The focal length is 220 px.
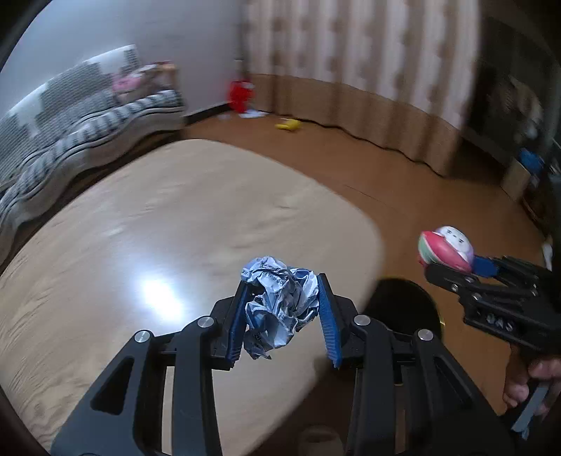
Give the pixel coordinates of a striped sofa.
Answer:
(81, 119)

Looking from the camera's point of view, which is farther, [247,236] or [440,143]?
[440,143]

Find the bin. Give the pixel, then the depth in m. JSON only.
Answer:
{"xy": [403, 309], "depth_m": 0.446}

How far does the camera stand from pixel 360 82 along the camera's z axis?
127.1 centimetres

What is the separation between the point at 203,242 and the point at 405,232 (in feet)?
2.958

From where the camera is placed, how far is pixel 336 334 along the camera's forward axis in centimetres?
7.1

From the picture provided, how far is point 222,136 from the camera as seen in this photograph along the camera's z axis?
1534 mm

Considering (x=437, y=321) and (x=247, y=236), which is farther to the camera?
(x=437, y=321)

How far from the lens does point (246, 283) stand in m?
0.105

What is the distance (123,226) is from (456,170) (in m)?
2.166

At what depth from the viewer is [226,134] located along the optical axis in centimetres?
155.8

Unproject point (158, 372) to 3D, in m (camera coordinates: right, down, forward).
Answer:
(-0.045, 0.053, 0.056)

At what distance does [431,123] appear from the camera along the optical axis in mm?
1125

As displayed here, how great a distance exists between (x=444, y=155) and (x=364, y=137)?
0.656m

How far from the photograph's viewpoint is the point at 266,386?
0.463 feet

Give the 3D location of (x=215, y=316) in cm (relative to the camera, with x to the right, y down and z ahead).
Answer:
(-2.7, 3.8, 8.2)

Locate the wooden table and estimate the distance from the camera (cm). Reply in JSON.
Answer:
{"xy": [158, 225], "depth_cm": 26.4}

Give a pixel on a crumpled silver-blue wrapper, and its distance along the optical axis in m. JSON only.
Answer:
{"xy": [279, 302], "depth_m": 0.096}

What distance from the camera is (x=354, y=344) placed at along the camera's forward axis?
67 millimetres

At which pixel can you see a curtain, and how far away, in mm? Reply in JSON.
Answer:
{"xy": [368, 70], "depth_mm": 1170}

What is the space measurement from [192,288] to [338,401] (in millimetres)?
508

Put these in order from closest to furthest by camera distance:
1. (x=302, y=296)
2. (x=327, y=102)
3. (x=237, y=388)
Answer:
(x=302, y=296) < (x=237, y=388) < (x=327, y=102)
